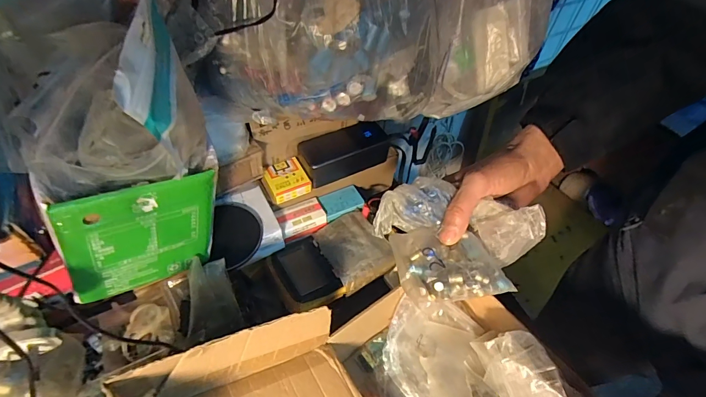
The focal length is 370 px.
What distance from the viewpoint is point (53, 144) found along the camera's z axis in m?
0.260

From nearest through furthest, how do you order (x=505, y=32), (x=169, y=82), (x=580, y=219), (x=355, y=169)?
(x=169, y=82) → (x=505, y=32) → (x=355, y=169) → (x=580, y=219)

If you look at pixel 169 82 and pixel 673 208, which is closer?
pixel 169 82

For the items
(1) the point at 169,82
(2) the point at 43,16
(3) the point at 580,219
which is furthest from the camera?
(3) the point at 580,219

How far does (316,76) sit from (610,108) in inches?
11.25

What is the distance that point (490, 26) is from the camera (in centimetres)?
41.2

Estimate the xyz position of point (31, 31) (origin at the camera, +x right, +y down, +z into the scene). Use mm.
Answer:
(-251, -131, 287)

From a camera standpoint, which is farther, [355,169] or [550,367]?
[355,169]

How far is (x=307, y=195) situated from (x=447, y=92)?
238 millimetres

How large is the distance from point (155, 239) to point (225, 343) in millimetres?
125

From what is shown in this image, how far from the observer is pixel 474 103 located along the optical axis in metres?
0.459

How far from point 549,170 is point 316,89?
0.798 feet

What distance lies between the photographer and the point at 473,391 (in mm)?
386

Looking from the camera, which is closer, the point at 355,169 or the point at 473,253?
the point at 473,253

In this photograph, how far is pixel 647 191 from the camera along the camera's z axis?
106.3 centimetres

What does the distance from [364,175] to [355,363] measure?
26.8 cm

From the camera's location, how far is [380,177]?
23.79 inches

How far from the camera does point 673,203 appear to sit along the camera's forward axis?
13.99 inches

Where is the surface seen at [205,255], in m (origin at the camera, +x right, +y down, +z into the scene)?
(-0.166, 0.064, 0.415)

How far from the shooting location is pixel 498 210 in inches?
13.11

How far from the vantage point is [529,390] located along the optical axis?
1.128 ft

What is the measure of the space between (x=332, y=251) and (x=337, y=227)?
0.039 meters

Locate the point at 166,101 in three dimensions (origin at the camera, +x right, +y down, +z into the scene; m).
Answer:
(-0.129, -0.067, 0.254)
